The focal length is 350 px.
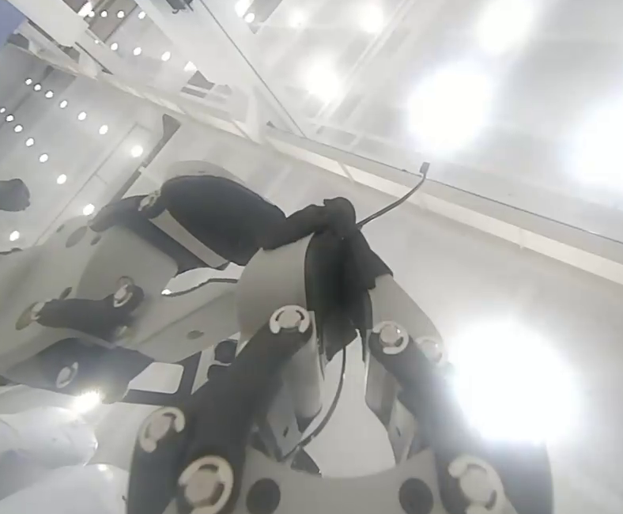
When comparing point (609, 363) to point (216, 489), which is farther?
point (609, 363)

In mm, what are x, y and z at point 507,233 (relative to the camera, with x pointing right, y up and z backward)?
(1451, 173, -2436)

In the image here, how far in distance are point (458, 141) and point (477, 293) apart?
1.43 meters

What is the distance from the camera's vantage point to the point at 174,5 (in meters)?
2.83

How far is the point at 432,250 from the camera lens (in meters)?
3.42

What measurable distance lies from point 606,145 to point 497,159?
815mm

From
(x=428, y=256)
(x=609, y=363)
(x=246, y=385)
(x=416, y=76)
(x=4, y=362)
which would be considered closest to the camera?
(x=246, y=385)

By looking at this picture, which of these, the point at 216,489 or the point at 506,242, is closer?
the point at 216,489

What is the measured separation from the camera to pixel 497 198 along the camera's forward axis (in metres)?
2.47

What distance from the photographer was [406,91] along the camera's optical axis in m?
3.73

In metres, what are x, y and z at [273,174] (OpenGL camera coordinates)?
(-0.495, 1.164, -4.967)

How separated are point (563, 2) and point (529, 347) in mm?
3370

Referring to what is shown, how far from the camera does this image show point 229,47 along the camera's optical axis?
3169 mm

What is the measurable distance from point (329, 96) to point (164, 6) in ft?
6.24

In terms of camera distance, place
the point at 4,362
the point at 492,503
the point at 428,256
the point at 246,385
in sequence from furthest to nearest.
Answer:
the point at 428,256 → the point at 4,362 → the point at 246,385 → the point at 492,503

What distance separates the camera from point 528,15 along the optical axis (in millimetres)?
3297

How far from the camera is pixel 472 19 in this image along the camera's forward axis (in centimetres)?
365.4

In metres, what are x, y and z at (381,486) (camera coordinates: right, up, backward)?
(0.013, -0.042, -0.065)

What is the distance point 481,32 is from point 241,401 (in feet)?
15.04

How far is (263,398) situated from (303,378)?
1.8cm

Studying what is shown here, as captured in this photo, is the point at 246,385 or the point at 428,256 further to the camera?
the point at 428,256

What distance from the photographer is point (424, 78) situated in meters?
3.63

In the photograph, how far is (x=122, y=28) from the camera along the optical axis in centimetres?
638.1
